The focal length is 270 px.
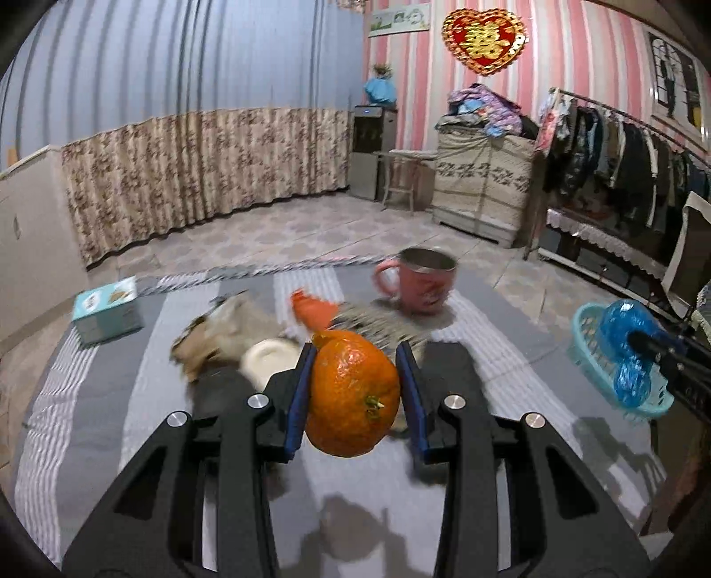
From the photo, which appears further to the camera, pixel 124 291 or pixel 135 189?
pixel 135 189

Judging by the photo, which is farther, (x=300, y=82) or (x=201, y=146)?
(x=300, y=82)

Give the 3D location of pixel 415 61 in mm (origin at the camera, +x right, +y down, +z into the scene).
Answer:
(620, -2271, 2094)

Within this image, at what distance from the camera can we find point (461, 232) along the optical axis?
2.118m

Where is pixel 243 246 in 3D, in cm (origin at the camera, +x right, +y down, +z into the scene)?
(-72.7, -23.1, 167.8)

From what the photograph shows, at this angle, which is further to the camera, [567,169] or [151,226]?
[151,226]

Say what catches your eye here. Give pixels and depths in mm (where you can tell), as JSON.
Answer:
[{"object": "basket", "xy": [596, 365]}, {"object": "printed wrapper", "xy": [378, 320], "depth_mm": 277}, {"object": "orange peel", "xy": [353, 396], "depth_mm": 89}, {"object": "orange scrap", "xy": [313, 309], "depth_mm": 329}, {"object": "white lid", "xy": [273, 358], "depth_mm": 236}, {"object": "pink mug", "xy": [420, 280], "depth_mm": 319}]

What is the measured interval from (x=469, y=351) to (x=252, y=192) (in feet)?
8.146

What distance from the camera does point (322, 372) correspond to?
0.314 feet

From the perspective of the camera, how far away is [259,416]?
2.63 inches

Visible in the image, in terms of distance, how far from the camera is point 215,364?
7.71 inches

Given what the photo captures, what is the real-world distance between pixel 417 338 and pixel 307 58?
2.865 meters

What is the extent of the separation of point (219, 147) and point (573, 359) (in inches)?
97.33

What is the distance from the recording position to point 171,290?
35.9 centimetres

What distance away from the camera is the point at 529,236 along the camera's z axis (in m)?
1.859

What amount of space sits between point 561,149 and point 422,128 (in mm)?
1447

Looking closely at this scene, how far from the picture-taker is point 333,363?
0.096m

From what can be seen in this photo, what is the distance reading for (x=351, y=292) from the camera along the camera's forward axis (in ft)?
1.270
